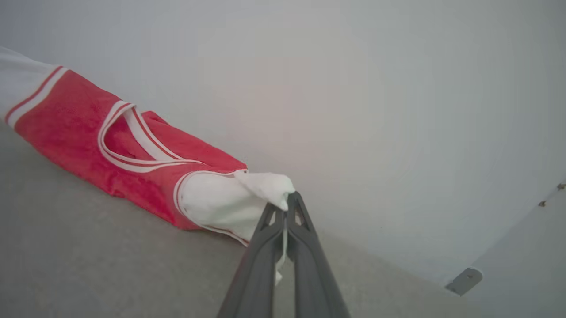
Operator: From the camera's point of view, how much farther is the surface at (179,77) than the surface at (360,148)? No need to be exact.
Robot: 0.08 m.
Operator: At what distance from the camera does the surface at (318,11) appear? No need to be exact.
Robot: 0.31 m.
Operator: Let me know the depth of the surface at (361,200). No need to be exact.
Robot: 0.41 m.
Operator: Of the surface at (221,107) and the surface at (491,200), which has the smaller depth?
Robot: The surface at (491,200).
Operator: need distance the surface at (318,11) to the surface at (221,107)
No need to be exact.
Robot: 0.25 m.
Operator: Roughly how far is the surface at (361,200) from the surface at (491,200) in the actual scene? No need to be exact.
Robot: 0.19 m.
Operator: I'd like the distance from the camera to the surface at (366,279). No need to be exact.
Robot: 0.24 m.
